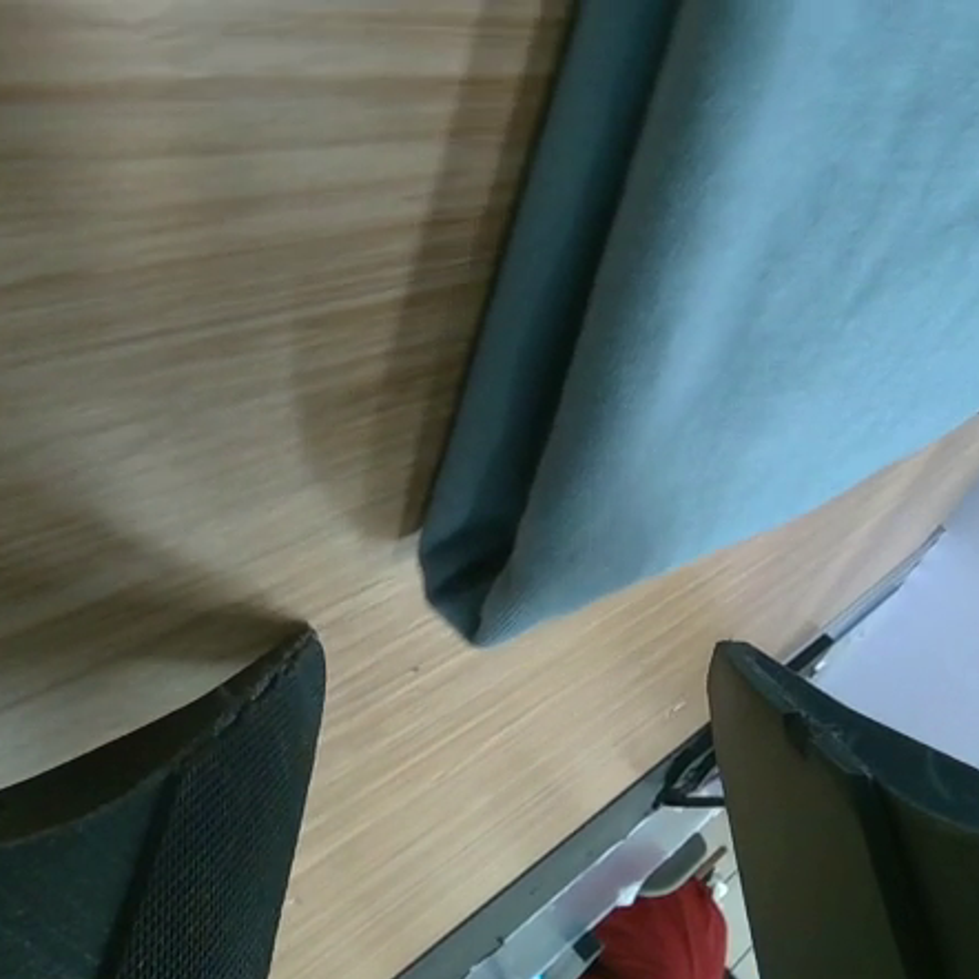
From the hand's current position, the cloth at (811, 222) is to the right.
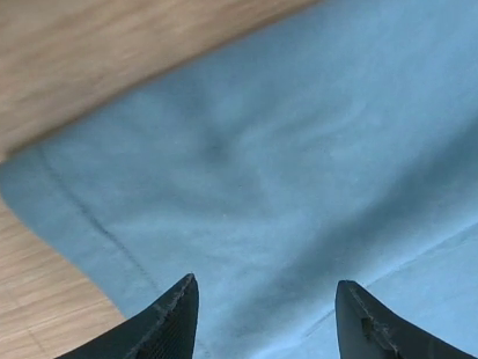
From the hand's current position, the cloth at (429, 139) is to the right.
